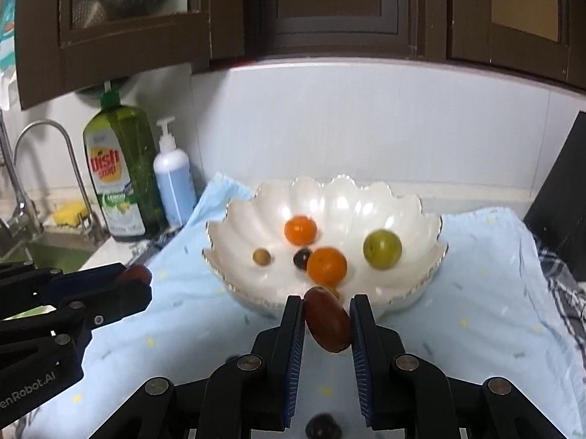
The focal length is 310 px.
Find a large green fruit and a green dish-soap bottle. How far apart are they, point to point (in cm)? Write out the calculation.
Large green fruit: at (383, 249), depth ~ 35.9 cm
Green dish-soap bottle: at (122, 172), depth ~ 38.5 cm
Gap across the image ~ 38.7 cm
Depth gap = 38.5 - 35.9 = 2.6 cm
Straight-line distance = sqrt(gap across the image**2 + depth gap**2) = sqrt(38.7**2 + 2.6**2) = 38.8 cm
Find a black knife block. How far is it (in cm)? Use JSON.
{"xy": [583, 197], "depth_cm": 30.7}
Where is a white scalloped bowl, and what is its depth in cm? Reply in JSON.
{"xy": [242, 227], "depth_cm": 41.1}
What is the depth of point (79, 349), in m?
0.084
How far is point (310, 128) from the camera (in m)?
0.456
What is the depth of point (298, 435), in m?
0.204
